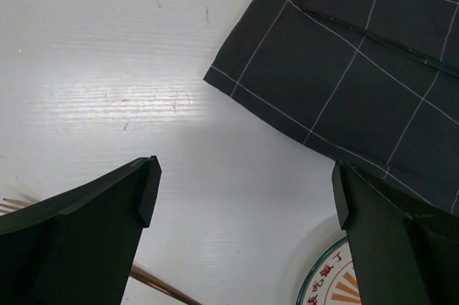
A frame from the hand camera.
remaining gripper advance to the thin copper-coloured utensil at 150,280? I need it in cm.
1.5 centimeters in the pointing direction.

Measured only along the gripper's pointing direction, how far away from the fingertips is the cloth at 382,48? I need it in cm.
20.1 centimeters more.

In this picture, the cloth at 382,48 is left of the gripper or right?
I'd say right.

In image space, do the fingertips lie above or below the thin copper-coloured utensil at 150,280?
In the picture, the fingertips are above the thin copper-coloured utensil at 150,280.

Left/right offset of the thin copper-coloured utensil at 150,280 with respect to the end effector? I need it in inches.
Something like 4.0 inches left.

